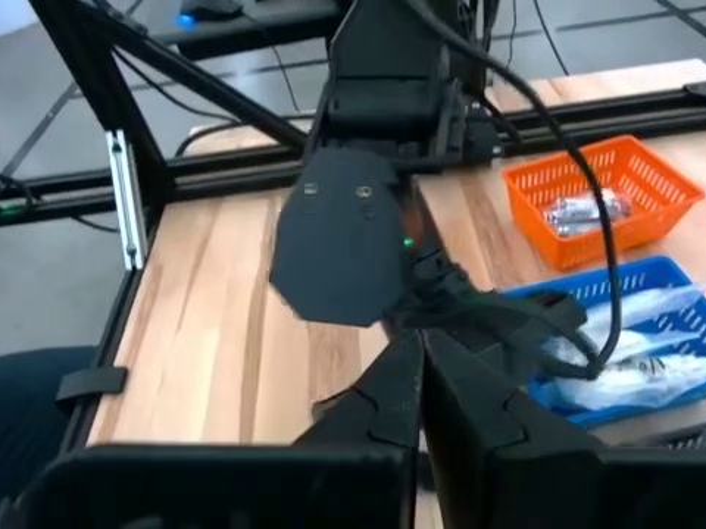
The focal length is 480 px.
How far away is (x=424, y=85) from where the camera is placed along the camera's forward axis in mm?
248

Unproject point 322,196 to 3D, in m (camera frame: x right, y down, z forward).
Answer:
(-0.012, -0.028, 0.198)

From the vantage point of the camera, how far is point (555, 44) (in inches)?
98.75

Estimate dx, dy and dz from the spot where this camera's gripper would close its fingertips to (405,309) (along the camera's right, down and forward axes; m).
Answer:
(0.014, 0.006, 0.160)

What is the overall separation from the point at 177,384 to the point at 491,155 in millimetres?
417

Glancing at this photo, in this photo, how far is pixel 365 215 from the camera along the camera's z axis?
0.20 metres

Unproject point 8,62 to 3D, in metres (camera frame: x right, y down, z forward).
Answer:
(-2.180, -1.281, 3.107)

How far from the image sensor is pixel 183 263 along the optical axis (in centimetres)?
53.0

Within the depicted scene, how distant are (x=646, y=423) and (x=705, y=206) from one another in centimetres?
28.5

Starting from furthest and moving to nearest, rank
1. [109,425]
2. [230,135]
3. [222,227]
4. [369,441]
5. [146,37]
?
[230,135]
[222,227]
[146,37]
[109,425]
[369,441]

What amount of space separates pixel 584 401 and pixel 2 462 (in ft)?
2.15

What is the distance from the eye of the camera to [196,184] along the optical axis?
23.80 inches

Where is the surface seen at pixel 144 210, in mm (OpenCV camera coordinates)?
(-250, -65, 587)

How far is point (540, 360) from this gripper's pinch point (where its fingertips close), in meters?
0.15

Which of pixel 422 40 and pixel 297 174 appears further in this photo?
pixel 297 174

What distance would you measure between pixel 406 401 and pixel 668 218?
1.538 ft

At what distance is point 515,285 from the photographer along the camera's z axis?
1.473ft

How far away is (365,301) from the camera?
0.636ft

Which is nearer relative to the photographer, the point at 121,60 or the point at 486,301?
the point at 486,301

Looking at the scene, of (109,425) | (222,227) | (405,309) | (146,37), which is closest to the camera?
(405,309)

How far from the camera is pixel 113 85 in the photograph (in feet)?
1.64

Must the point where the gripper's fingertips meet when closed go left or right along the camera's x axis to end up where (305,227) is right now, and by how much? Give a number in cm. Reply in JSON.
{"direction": "left", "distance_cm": 3.5}

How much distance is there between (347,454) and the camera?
0.114ft

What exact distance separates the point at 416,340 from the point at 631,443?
0.30m

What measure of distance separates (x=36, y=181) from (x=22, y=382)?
0.865ft

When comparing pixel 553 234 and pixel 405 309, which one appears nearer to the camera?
pixel 405 309

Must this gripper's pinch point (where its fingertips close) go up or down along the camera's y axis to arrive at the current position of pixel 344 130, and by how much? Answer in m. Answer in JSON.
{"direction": "up", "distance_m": 0.091}
